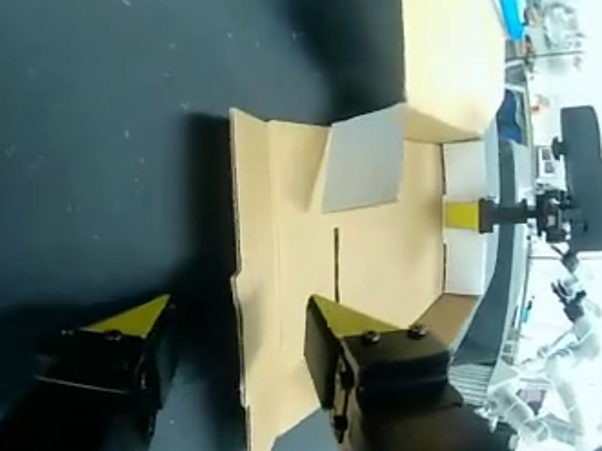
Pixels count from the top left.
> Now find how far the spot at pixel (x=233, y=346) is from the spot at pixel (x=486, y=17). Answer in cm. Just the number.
28.4
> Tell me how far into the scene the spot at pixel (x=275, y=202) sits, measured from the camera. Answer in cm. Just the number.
14.1
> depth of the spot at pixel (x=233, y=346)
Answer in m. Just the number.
0.131
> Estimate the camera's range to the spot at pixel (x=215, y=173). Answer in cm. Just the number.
11.9
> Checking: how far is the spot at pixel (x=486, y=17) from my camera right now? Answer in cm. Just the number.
24.1
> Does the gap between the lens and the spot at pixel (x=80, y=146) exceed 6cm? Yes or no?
yes
